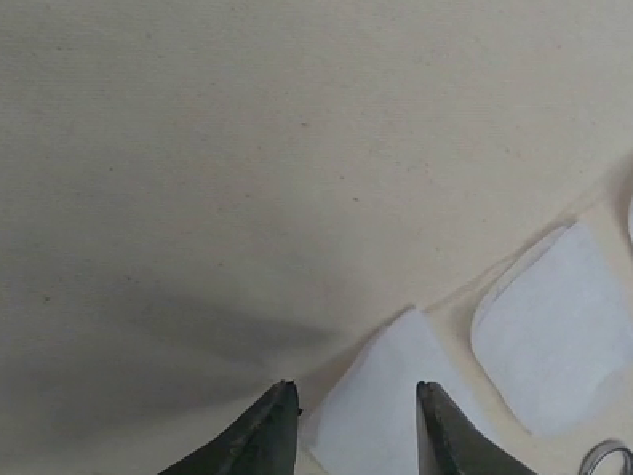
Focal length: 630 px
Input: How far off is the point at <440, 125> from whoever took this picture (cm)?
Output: 15.7 cm
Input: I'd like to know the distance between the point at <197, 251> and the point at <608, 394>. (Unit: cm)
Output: 15.6 cm
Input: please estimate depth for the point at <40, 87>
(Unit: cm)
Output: 12.4 cm
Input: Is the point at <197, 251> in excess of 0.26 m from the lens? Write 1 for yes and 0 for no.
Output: 0
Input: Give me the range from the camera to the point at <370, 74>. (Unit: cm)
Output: 14.7 cm
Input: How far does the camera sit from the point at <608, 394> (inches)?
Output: 8.2 in
